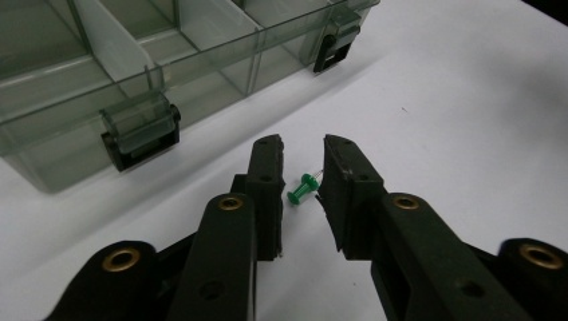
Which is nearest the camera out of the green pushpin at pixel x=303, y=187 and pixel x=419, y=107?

It looks like the green pushpin at pixel x=303, y=187 is nearer.

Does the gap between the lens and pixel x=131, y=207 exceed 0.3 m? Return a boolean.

False

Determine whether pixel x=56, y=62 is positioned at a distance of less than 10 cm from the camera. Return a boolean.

False

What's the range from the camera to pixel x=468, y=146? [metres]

That's 0.178 m.

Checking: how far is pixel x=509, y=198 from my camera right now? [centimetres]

The depth is 16.3 cm.

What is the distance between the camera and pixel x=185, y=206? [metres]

About 0.117 m from the camera.

